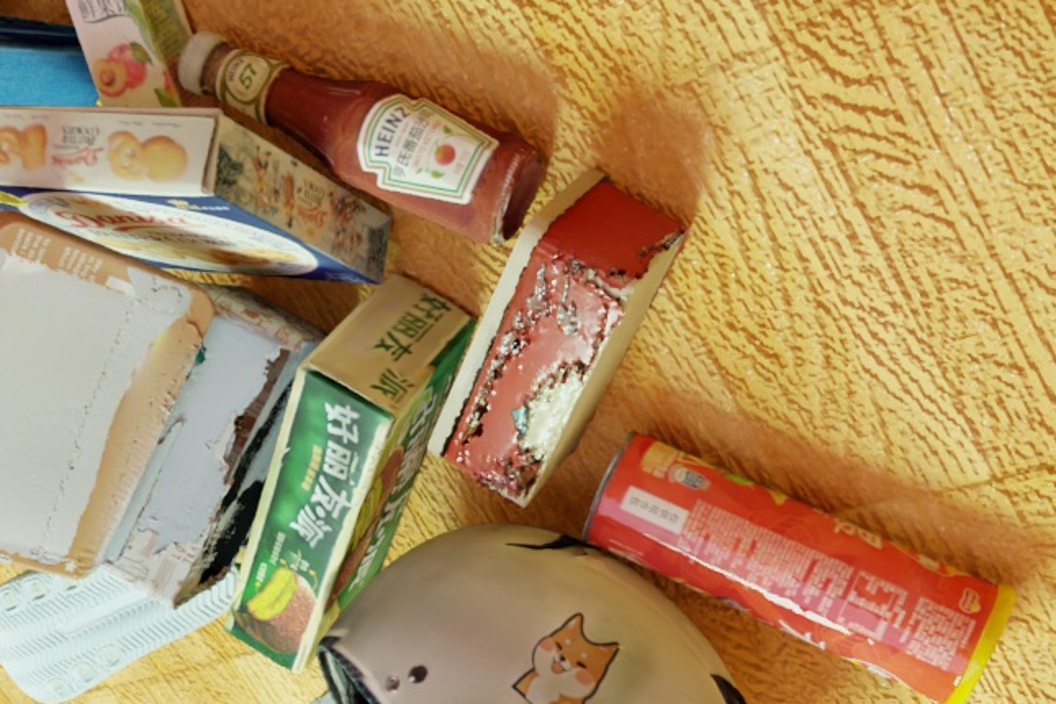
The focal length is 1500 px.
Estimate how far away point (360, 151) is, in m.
0.770
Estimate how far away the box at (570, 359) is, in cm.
79.2
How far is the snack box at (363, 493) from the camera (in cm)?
91.0
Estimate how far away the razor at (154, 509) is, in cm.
103.6
